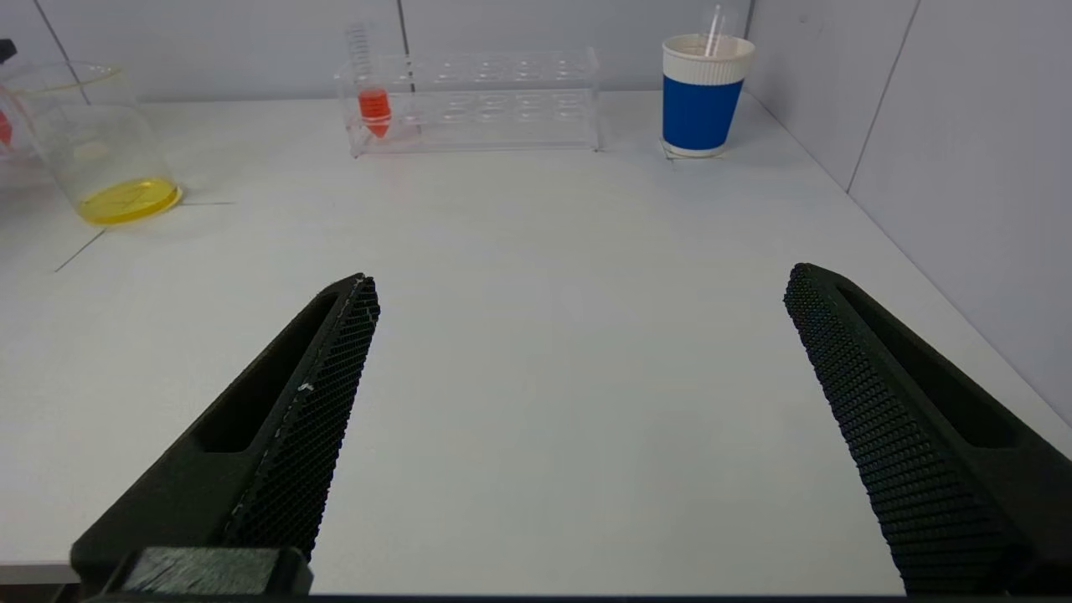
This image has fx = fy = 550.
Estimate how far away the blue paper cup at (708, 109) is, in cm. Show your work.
Actual size ≈ 8.8 cm
Opposite edges: (708, 156), (709, 56)
Apparent size = sqrt((709 - 708)^2 + (156 - 56)^2) = 100 px
Distance from the camera = focal length * actual size / apparent size = 550 * 8.8 / 100 = 48.4 cm
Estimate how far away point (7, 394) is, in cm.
29.1
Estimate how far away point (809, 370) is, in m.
0.294
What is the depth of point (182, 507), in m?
0.067
